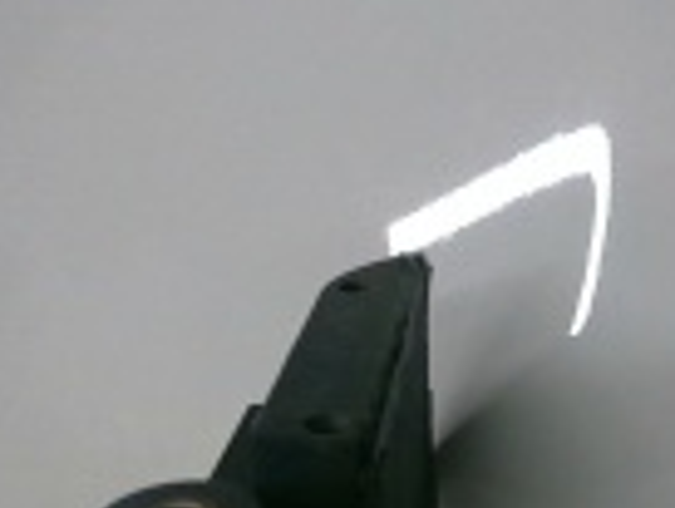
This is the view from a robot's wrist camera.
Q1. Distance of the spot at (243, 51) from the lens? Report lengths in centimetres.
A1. Roughly 17.0 centimetres

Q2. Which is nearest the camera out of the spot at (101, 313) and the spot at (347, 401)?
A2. The spot at (347, 401)

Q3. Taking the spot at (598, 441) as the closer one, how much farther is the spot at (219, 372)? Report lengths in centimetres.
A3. Roughly 5.4 centimetres

